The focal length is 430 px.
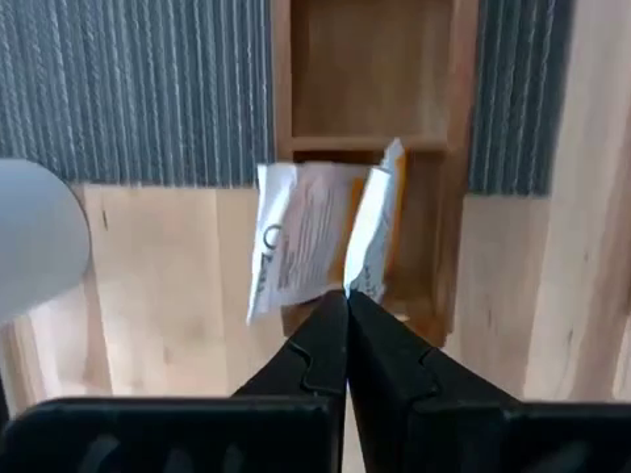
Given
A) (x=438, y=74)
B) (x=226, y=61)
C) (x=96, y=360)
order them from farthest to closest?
(x=96, y=360)
(x=226, y=61)
(x=438, y=74)

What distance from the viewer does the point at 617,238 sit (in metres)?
0.21

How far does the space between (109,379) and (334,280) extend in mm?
202

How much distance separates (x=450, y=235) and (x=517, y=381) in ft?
0.39

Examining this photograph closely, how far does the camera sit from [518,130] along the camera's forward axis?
0.21 metres

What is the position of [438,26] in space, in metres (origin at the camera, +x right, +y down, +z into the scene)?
(0.057, -0.098, 0.199)

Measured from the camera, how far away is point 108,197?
26.0 centimetres

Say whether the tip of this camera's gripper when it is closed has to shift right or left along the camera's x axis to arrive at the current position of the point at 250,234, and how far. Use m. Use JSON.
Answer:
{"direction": "left", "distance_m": 0.047}

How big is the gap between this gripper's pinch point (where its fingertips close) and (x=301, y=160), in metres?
0.09

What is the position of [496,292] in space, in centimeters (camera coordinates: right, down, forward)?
(9.7, 3.0, 22.8)

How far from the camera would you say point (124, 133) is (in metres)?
0.25

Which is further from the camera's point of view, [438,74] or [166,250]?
[166,250]

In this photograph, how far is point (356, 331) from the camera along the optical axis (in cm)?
8.6

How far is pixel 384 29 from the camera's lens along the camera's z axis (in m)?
0.20

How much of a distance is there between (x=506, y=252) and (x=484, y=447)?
200 millimetres

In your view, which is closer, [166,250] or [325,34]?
[325,34]

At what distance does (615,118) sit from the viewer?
0.20 meters

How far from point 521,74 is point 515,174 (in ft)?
0.15

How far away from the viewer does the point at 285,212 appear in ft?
0.55

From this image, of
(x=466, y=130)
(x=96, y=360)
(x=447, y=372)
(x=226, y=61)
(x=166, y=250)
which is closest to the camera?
(x=447, y=372)

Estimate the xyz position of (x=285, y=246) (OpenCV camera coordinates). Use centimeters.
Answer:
(-1.2, 0.4, 17.1)

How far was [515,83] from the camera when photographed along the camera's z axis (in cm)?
20.1

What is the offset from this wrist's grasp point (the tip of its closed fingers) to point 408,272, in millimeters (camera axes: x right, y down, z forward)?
(39, -1, 115)

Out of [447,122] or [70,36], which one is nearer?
[447,122]

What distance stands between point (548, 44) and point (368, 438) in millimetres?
195

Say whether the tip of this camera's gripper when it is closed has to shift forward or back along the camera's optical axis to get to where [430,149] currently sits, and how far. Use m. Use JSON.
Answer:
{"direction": "forward", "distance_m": 0.061}

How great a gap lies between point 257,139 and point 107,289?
0.471 ft
